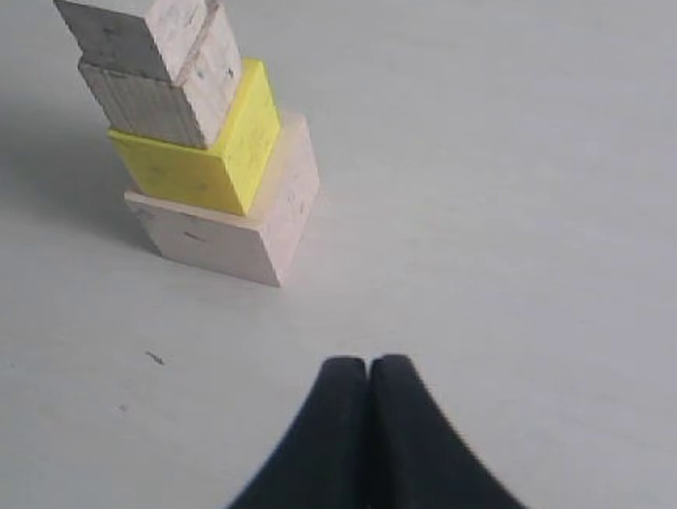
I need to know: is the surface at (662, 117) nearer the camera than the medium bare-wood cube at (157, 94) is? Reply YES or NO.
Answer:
NO.
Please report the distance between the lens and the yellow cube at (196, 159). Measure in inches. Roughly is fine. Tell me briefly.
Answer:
The camera is separated from the yellow cube at (196, 159) by 14in.
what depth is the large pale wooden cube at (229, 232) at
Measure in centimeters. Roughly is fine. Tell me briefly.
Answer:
Measured from the camera, the large pale wooden cube at (229, 232) is 42cm away.
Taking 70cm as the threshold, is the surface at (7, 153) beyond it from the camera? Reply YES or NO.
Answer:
NO.
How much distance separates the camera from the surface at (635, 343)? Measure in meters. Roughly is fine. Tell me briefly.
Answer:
In camera coordinates, the surface at (635, 343) has a depth of 0.44m.
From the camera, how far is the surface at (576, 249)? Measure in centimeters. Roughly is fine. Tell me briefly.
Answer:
The z-distance from the camera to the surface at (576, 249) is 47cm.
